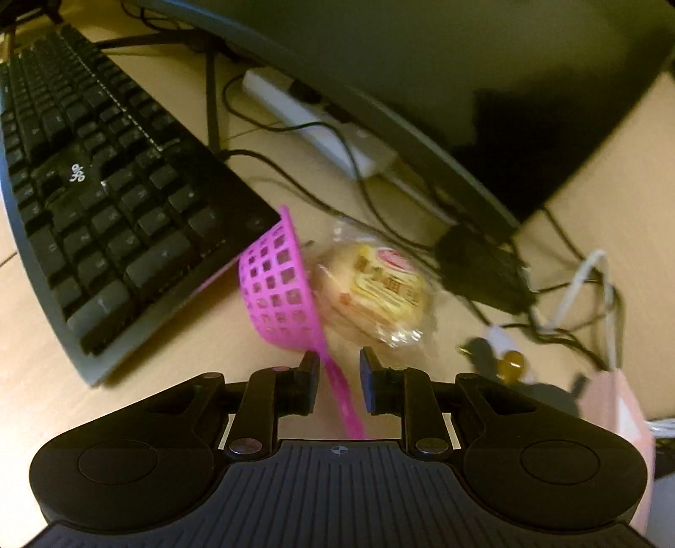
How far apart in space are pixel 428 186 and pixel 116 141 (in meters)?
0.28

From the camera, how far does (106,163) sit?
12.6 centimetres

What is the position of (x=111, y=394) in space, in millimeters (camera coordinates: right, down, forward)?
(-109, 56, 114)

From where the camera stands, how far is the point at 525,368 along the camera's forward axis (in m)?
0.23

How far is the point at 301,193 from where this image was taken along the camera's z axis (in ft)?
0.78

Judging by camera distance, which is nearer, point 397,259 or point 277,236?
point 277,236

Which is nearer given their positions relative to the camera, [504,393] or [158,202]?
[504,393]

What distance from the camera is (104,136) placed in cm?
13.0

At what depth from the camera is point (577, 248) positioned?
25.2cm

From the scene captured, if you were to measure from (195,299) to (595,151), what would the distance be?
0.744ft

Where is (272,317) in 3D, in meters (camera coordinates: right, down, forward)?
(-0.031, 0.019, 0.144)

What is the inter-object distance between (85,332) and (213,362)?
0.07 metres

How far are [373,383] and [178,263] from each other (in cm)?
9.7

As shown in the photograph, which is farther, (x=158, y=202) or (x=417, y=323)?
(x=417, y=323)

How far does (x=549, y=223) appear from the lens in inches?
10.27

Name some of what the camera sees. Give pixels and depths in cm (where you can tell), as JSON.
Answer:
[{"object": "monitor", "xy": [400, 75], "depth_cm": 14.2}, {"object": "wrapped bun", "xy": [375, 290], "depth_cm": 17.6}, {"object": "pink scoop", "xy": [280, 290], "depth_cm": 12.8}, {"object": "keyboard", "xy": [96, 189], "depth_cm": 12.0}, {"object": "bench", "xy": [38, 379]}]

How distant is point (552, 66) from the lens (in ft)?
0.33

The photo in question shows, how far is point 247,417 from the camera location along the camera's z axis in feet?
0.23
